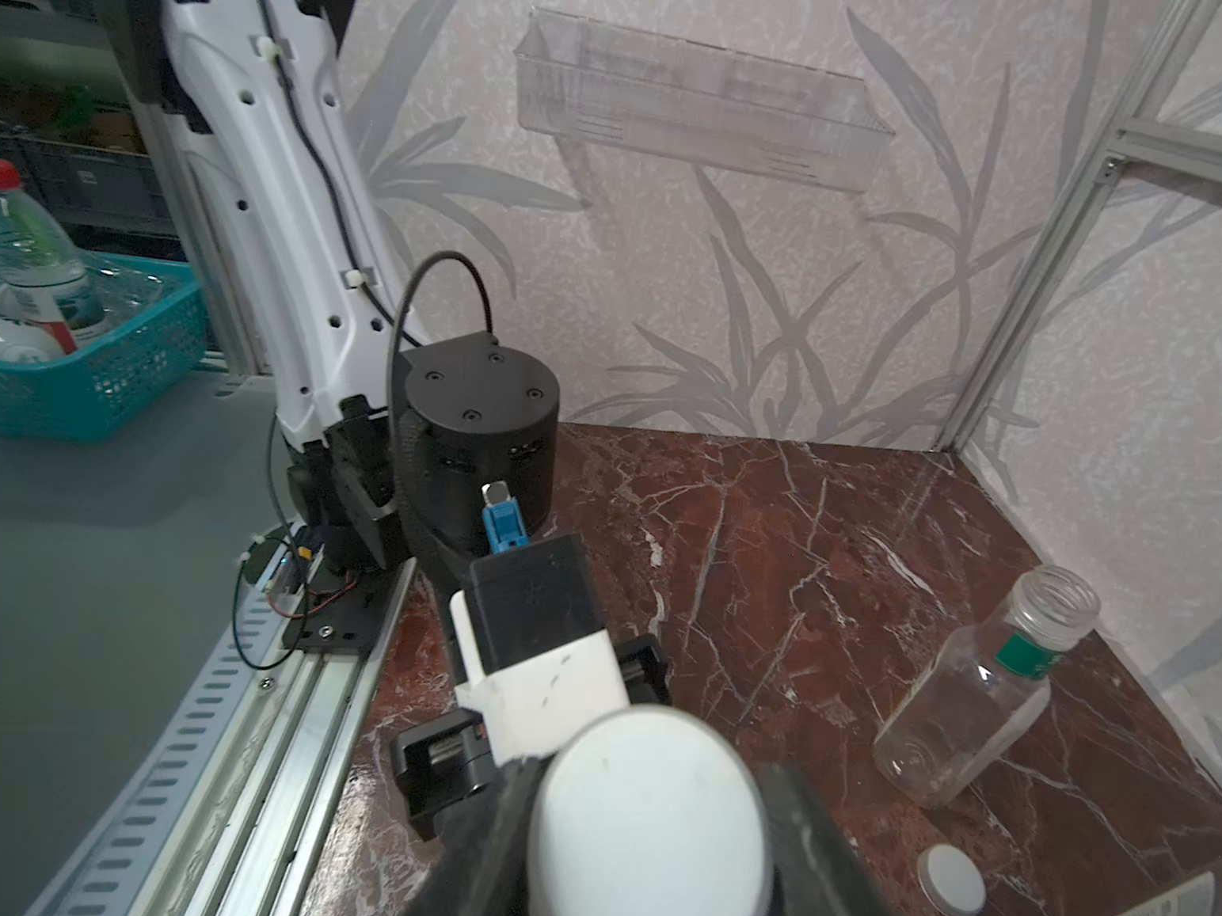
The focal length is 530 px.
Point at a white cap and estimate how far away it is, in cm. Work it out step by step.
Pixel: (949, 872)
Edge pixels: (931, 902), (972, 861)
Span in the image = √((972 - 931)² + (902 - 861)²) = 58 px
Real span ≈ 4.1 cm
Depth = focal length × real span / span in the image = 530 × 4.1 / 58 = 37.5 cm
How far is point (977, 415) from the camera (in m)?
0.796
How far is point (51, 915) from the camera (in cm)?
30.3
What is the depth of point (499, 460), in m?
0.205
